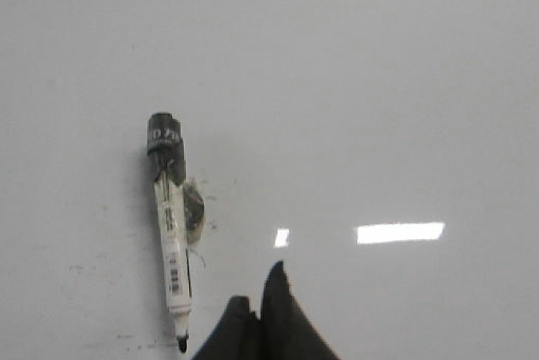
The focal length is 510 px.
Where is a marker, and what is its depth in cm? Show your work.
Location: (164, 143)
Edge pixels: (161, 112), (185, 350)
Size in the image = √((185 − 161)² + (350 − 112)²) = 239 px
Real size ≈ 14.0 cm
Distance = focal length × real size ÷ size in the image = 510 × 14.0 ÷ 239 = 29.9 cm
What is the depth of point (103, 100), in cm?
33.5
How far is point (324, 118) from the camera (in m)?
0.340
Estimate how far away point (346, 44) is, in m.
0.347
